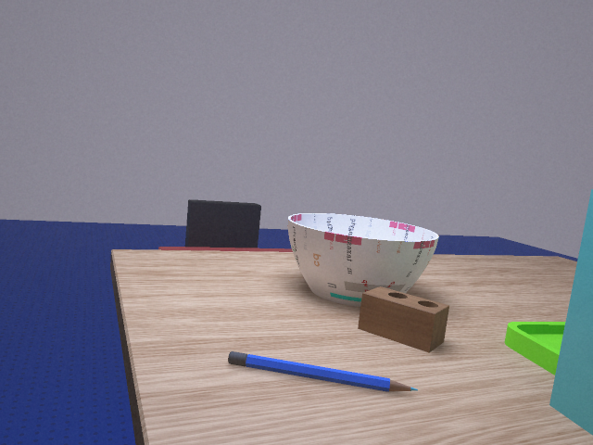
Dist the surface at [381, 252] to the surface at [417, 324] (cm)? Approx. 8.9 centimeters.
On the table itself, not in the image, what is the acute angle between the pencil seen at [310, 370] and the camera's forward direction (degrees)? Approx. 81 degrees.
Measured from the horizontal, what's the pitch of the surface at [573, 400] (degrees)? Approx. 90 degrees.
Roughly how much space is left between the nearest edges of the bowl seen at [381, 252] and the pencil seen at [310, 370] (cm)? Approx. 16.2 centimeters.
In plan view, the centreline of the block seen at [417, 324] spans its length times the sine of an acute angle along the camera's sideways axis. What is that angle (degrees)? Approx. 55 degrees.
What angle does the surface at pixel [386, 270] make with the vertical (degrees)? Approx. 20 degrees.
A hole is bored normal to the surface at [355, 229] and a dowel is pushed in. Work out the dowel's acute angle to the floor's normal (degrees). Approx. 77 degrees.
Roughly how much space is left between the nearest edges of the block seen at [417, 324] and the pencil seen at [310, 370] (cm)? Approx. 8.8 centimeters.
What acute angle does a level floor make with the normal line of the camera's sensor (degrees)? Approx. 8 degrees.
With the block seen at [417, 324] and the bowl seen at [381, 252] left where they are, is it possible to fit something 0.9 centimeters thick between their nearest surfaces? Yes.
